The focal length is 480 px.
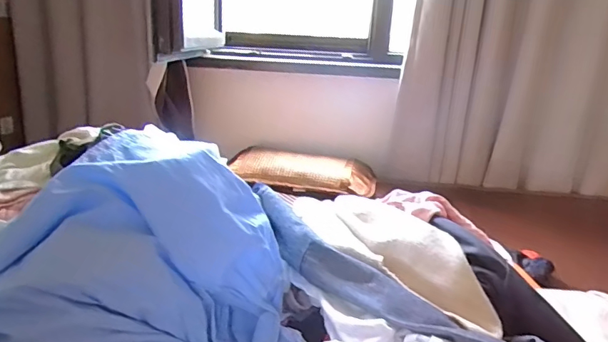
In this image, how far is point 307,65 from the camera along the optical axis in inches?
66.36

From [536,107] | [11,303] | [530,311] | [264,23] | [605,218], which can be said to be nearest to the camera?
[11,303]

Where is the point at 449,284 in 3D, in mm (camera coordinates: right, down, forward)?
(192, 150, 629)

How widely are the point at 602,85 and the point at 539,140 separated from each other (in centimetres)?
21.2

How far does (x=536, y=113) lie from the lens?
1.36 m

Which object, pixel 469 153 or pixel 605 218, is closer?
pixel 605 218

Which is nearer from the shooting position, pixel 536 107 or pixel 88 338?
pixel 88 338

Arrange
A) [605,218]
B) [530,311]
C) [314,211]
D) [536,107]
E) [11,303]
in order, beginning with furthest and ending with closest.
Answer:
[536,107] > [605,218] > [314,211] > [530,311] > [11,303]

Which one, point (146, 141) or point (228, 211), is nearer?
point (228, 211)

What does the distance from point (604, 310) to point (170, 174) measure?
64.7 centimetres

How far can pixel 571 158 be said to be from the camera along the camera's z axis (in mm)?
1386

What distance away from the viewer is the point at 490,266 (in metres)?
0.66

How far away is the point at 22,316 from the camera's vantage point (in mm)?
549

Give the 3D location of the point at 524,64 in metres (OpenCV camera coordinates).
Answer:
(0.606, -0.293, 1.306)

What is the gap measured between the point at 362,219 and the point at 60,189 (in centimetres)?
45.5

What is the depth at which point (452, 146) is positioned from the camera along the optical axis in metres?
1.42

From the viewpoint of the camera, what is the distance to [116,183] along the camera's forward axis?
23.26 inches

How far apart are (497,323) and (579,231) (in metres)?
0.69

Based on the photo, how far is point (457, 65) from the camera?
1.31 m

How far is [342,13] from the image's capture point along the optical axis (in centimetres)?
178.7

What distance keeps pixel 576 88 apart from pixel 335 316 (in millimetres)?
1105

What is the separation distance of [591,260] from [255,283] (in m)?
0.82

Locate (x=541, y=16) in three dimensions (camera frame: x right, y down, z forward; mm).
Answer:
(627, -408, 1256)
